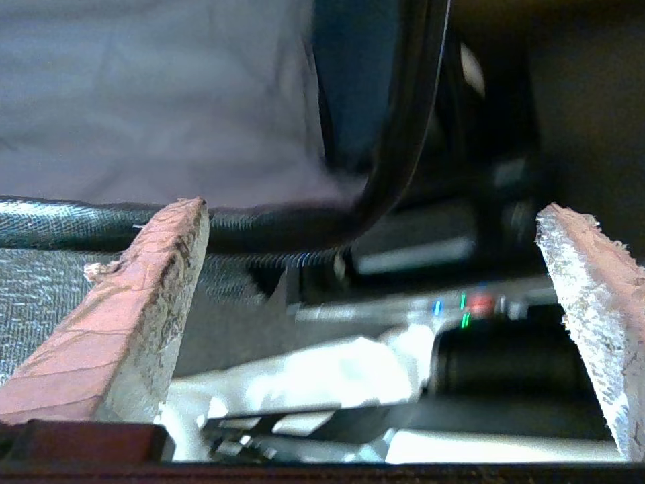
- Could you estimate how far point 110,115 is from the camera?
- 27 cm.
- For this image, determine the depth of point 113,74.
- 28 cm.
- Quick one: depth of point 59,50?
- 27 cm.
- Estimate how far from the lens point 312,124 is.
- 28 cm.
- Camera distance of point 265,128?
- 28 cm.
